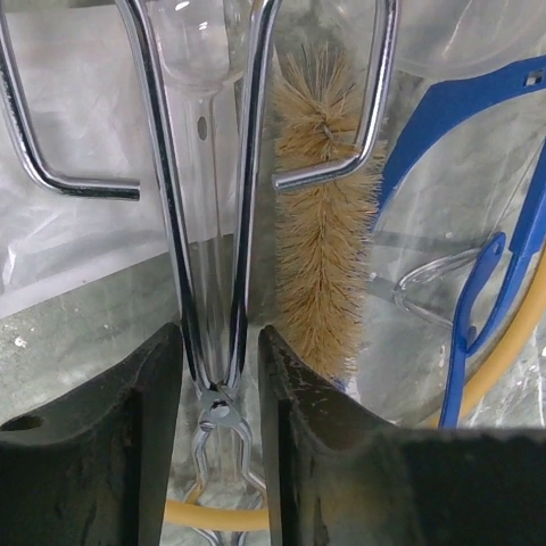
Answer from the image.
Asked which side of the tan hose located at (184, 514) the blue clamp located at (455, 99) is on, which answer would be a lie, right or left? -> left
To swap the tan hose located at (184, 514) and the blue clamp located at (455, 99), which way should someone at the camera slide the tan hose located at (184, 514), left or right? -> right
